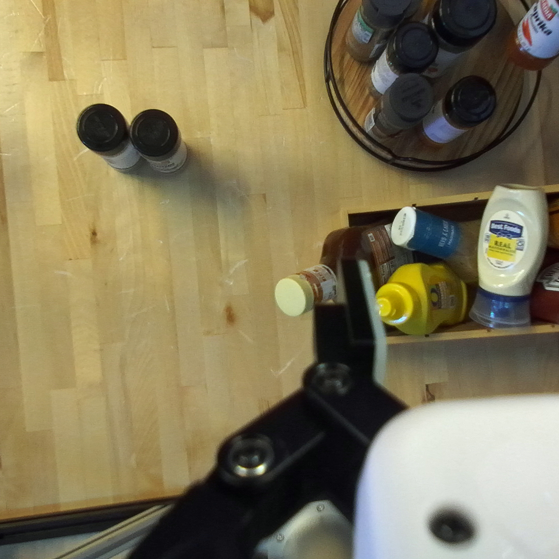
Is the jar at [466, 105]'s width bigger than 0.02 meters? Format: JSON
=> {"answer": true}
